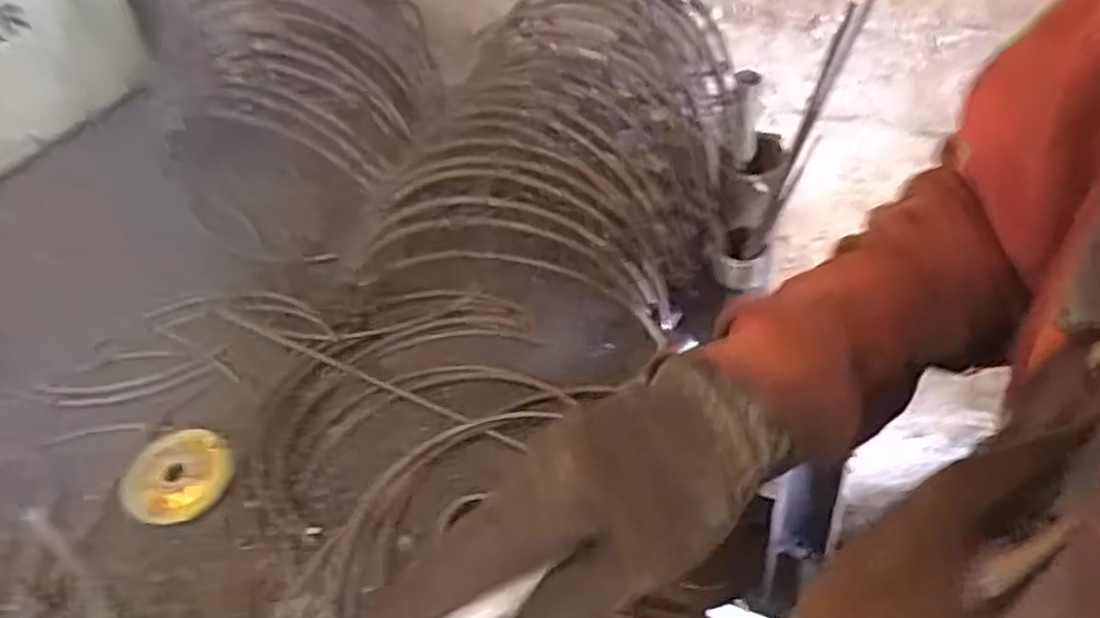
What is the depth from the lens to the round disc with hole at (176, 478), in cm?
55.2
